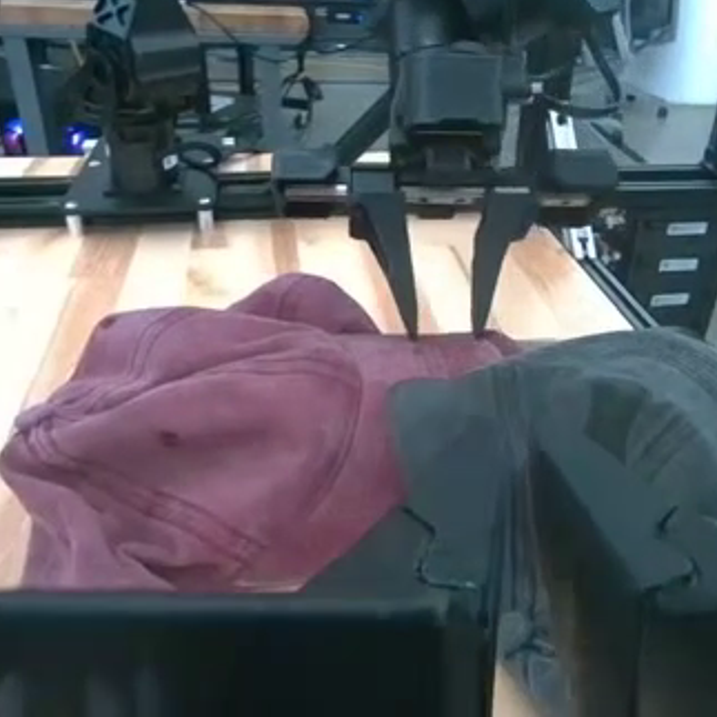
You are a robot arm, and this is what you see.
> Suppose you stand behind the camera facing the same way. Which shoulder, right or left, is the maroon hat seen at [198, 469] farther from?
Right
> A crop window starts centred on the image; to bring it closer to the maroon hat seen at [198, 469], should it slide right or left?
Left
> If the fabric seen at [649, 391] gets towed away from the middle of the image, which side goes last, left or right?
Left
